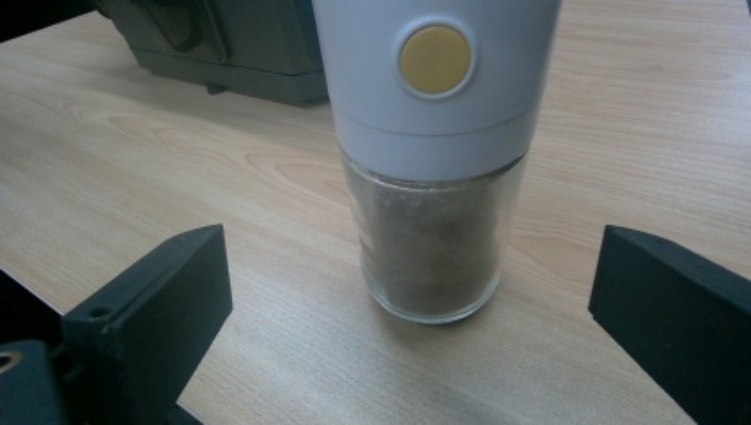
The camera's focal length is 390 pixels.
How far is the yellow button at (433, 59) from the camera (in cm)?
6.8
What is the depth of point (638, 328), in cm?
7.7
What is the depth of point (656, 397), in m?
0.12
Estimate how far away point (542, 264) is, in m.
0.16
